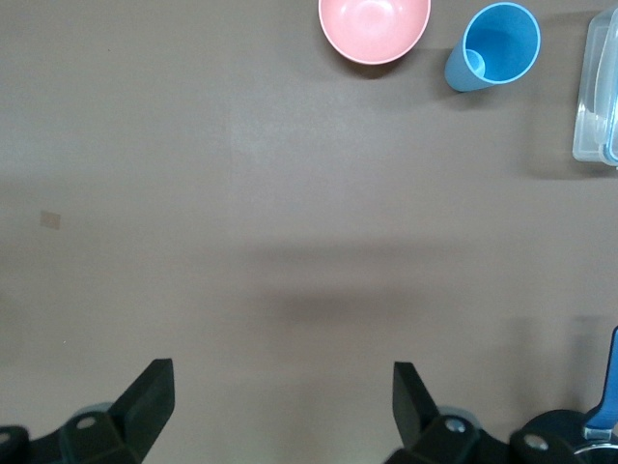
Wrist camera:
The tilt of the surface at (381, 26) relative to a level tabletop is 11°.
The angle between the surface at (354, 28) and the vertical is 79°.
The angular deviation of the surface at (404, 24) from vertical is 48°.
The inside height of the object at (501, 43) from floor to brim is 9.8 cm.
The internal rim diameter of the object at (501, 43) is 7.6 cm.
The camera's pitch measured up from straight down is 9°.
